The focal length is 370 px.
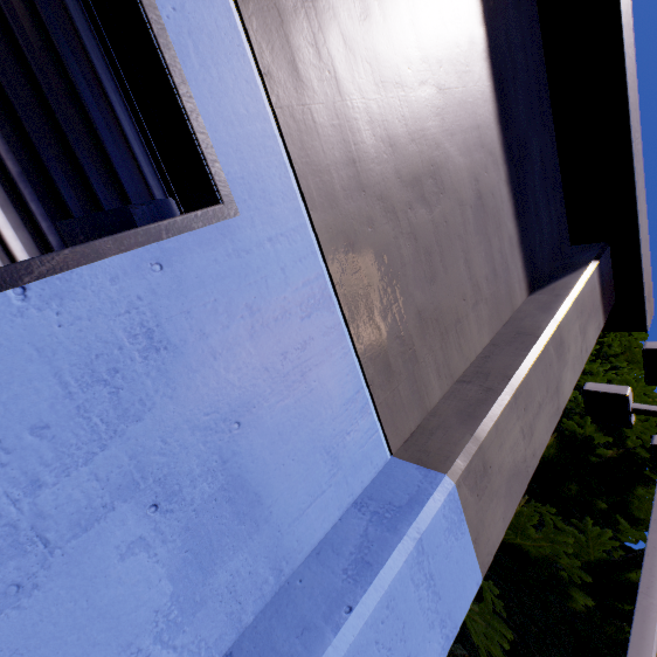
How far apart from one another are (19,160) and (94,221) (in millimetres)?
345

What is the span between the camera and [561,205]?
214 inches

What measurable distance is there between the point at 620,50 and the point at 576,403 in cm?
608

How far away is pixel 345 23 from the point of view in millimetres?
2400

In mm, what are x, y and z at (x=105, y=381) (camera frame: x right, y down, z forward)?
(-901, 213, 1555)

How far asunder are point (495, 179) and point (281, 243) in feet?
9.73

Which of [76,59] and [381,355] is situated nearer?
[76,59]

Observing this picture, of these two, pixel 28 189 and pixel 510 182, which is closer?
pixel 28 189

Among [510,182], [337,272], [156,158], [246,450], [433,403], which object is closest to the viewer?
[246,450]

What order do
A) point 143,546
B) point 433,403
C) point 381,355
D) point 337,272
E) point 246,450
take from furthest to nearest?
1. point 433,403
2. point 381,355
3. point 337,272
4. point 246,450
5. point 143,546

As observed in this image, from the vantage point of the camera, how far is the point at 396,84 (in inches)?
109

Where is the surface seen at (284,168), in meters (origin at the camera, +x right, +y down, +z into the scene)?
(-0.25, -0.91, 2.11)

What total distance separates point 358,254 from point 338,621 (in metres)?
2.05

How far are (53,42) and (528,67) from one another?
514 cm

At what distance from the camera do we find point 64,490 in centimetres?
148

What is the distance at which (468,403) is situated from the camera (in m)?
3.06

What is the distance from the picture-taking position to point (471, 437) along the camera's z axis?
2701 millimetres

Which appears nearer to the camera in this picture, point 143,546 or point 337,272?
point 143,546

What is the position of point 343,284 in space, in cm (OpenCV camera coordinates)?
(10, -29, 243)

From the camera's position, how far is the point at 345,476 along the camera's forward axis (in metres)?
2.49

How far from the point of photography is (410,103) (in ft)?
9.49

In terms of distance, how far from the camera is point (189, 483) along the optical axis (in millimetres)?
1799

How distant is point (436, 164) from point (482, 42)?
5.66 ft
